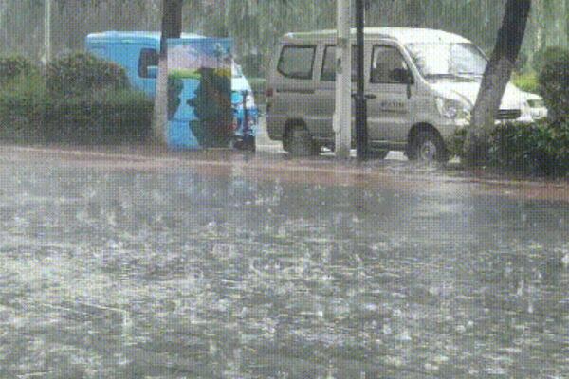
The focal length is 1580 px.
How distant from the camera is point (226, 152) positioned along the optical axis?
90.1 ft

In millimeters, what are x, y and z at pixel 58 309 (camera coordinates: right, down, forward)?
(-1496, 794, 10438)

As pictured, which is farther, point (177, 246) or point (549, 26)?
point (549, 26)

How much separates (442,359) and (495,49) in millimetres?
14778

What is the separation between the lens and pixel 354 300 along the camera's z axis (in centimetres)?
1088

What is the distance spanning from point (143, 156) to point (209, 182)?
16.6 feet

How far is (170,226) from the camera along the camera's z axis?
51.8 ft

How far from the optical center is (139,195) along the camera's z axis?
19.5 m

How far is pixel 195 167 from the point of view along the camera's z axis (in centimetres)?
2439

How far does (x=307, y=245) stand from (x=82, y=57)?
16.8 meters

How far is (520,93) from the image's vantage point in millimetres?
25938

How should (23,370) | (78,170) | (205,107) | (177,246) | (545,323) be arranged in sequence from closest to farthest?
(23,370)
(545,323)
(177,246)
(78,170)
(205,107)

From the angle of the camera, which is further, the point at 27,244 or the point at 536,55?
the point at 536,55

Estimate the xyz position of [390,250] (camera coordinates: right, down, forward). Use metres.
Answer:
(0.93, 0.54, 13.82)

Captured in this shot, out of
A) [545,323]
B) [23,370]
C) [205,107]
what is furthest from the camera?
[205,107]

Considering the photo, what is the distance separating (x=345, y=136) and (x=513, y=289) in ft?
45.5

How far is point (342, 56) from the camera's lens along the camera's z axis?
82.4ft

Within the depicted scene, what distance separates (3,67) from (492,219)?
59.0 ft

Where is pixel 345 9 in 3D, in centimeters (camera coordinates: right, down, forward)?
(97, -287, 2506)

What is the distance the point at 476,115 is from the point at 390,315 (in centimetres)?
1281

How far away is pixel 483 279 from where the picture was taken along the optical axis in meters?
12.0

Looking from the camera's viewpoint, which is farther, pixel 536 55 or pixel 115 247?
pixel 536 55

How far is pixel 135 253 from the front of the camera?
1359 cm
